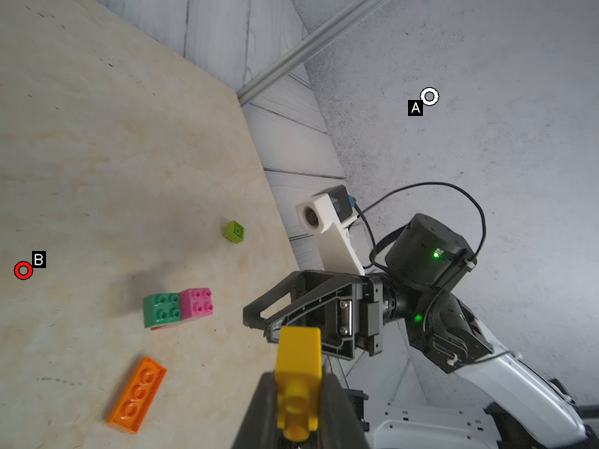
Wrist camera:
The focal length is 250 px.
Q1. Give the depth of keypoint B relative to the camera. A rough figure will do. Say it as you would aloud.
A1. twenty-two centimetres

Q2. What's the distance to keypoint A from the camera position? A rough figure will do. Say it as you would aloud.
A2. sixty-six centimetres

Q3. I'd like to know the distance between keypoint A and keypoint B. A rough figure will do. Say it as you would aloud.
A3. eighty centimetres

